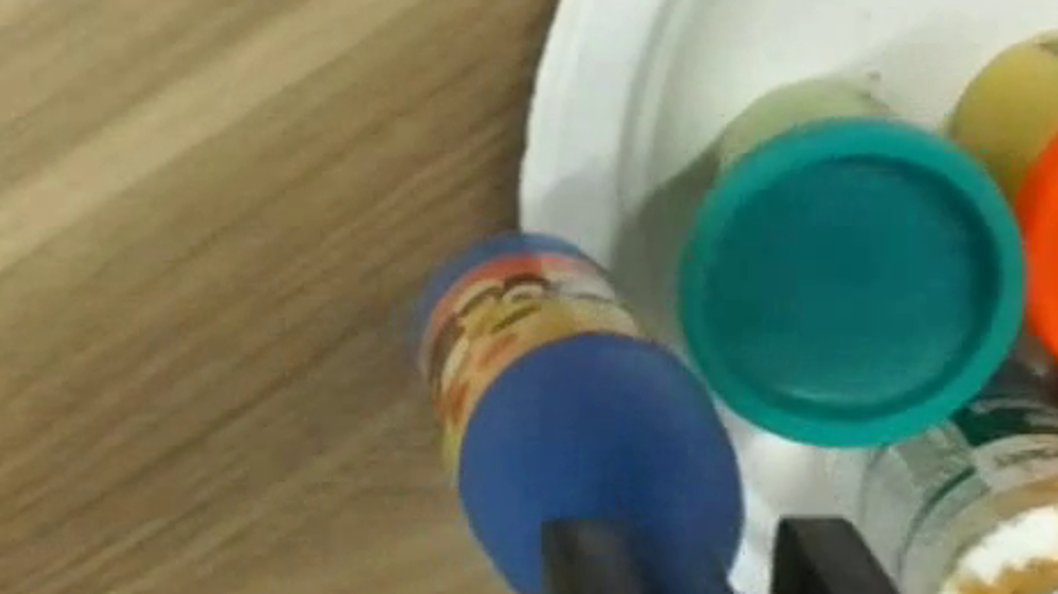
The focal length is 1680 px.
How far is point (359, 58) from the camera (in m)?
0.290
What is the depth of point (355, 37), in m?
0.288
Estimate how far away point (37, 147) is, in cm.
29.6
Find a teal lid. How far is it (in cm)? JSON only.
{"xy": [858, 257], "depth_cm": 25.1}
